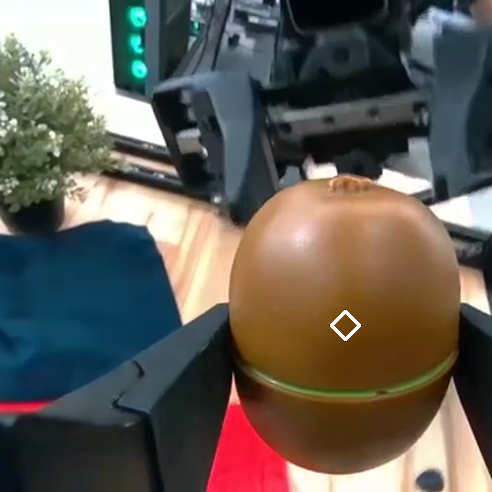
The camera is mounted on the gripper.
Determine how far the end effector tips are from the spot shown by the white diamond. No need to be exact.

3 centimeters

